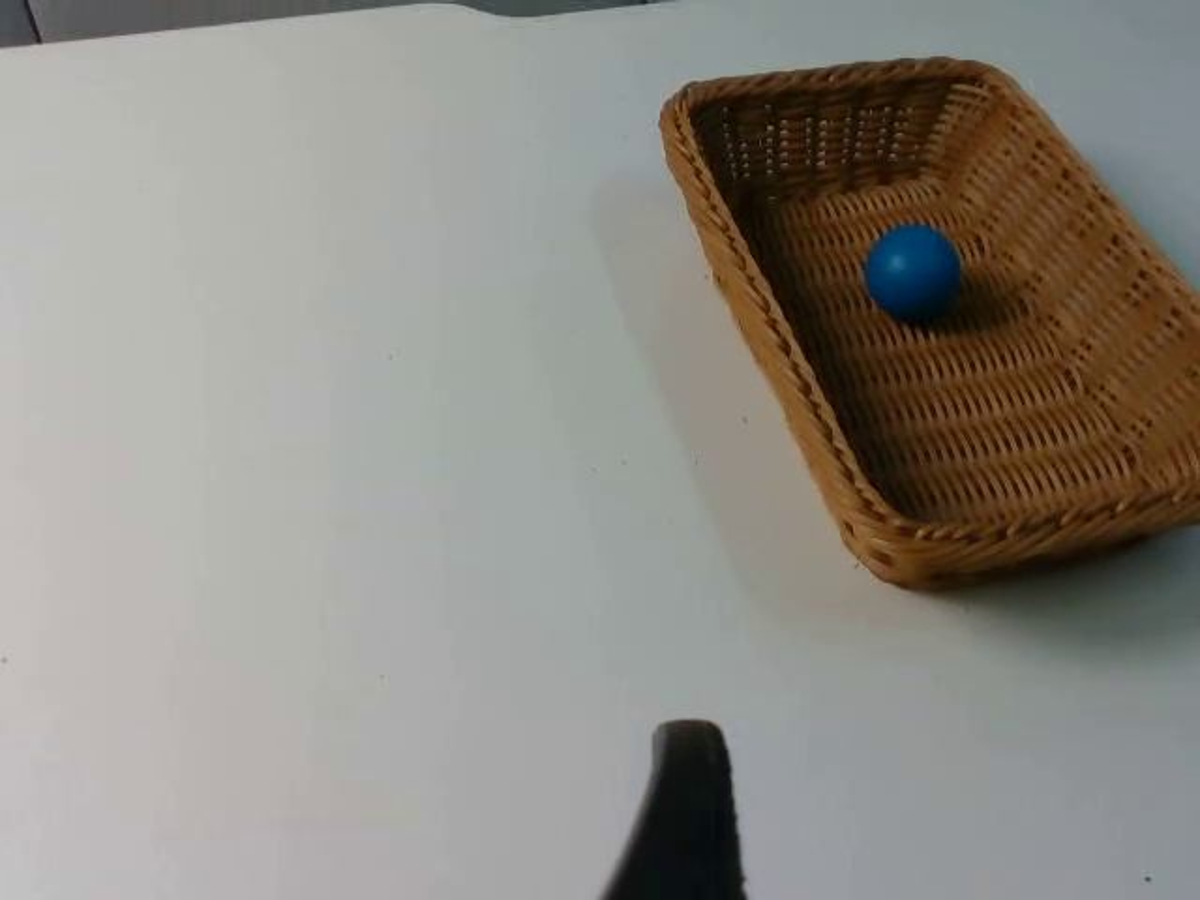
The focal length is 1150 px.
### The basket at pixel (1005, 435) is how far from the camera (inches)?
Its depth is about 20.4 inches.

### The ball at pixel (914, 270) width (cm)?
Somewhere near 4.4 centimeters.

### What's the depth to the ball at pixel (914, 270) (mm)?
It's roughly 534 millimeters from the lens.

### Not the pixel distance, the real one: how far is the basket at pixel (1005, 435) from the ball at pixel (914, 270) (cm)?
Roughly 8.7 centimeters.

